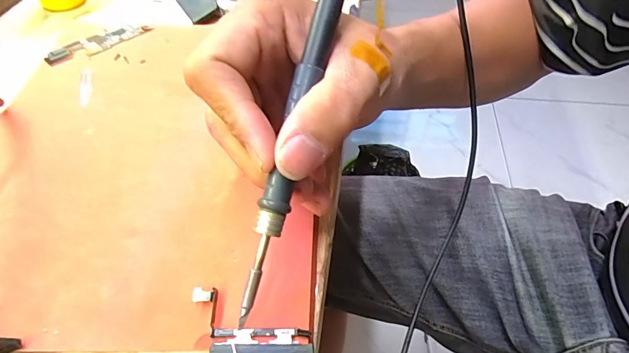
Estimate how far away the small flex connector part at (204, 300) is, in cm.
16.4
